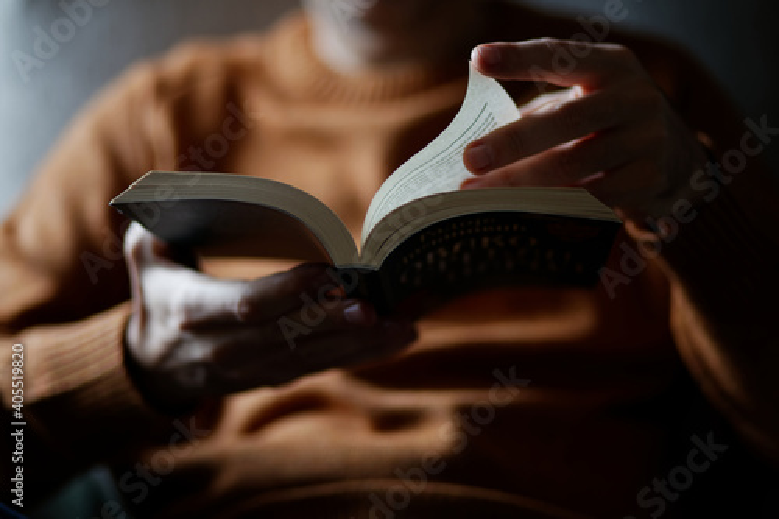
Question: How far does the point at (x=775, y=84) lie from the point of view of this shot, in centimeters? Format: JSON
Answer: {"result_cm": 61.5}

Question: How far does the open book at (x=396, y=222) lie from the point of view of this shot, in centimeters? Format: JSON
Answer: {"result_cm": 41.8}

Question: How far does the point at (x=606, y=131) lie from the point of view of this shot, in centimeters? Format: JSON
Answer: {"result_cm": 47.7}

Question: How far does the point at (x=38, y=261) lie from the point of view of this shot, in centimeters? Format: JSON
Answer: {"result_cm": 62.4}

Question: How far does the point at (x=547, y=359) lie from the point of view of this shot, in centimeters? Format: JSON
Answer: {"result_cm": 58.2}

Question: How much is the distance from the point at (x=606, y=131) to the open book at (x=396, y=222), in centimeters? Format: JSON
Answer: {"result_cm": 12.8}

